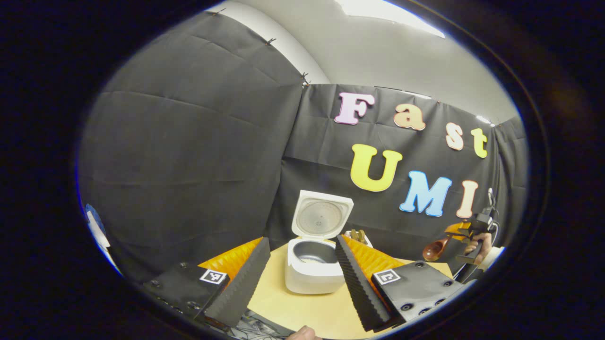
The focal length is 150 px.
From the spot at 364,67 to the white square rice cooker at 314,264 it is 334.8 centimetres.
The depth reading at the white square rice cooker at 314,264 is 45.6 centimetres.
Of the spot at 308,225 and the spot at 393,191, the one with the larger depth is the spot at 393,191.
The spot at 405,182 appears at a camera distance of 87.1 centimetres.
